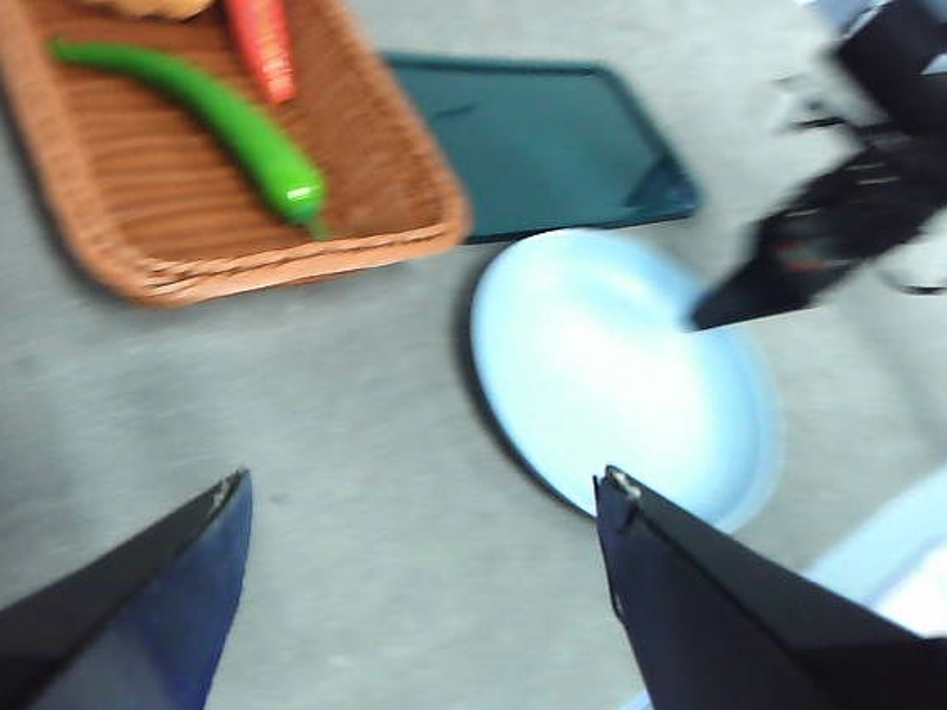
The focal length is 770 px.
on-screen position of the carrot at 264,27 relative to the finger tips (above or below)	above
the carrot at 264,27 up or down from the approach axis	up
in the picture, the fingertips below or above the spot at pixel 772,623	above
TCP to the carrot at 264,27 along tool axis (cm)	36.8
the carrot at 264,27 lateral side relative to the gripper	left
